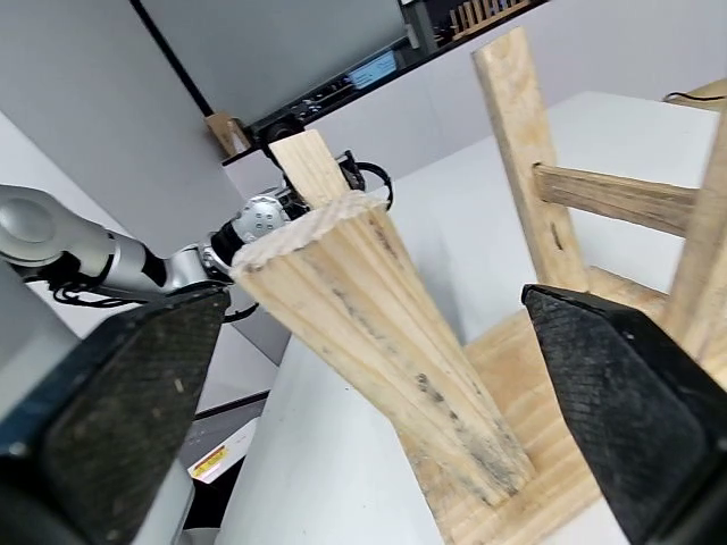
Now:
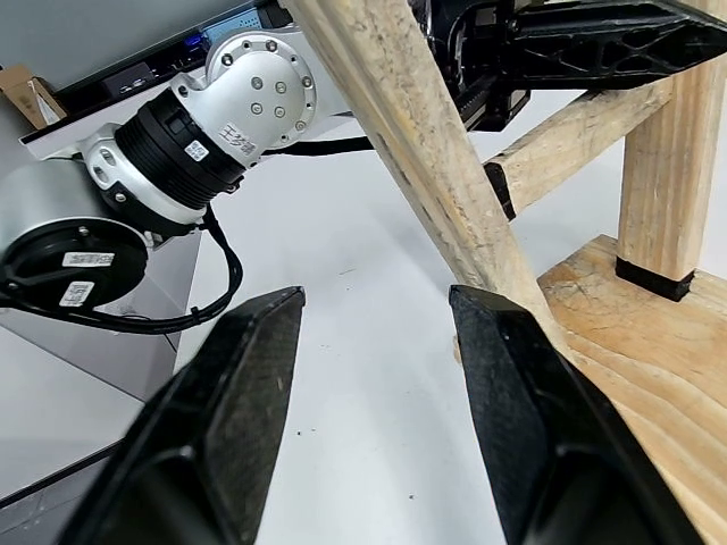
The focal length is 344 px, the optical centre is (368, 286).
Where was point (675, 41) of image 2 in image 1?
moved
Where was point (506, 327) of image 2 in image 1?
on the gripper
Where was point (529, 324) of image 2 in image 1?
on the gripper
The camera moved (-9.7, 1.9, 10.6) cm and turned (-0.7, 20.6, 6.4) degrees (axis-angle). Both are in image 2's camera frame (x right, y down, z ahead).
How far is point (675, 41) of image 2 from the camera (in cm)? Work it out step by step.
Same point in image 1: it moved, so can't triangulate
Depth ≈ 10.1 cm
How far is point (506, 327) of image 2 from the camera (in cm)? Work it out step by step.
Same point in image 1: it moves with the camera, so can't triangulate
Depth ≈ 6.9 cm
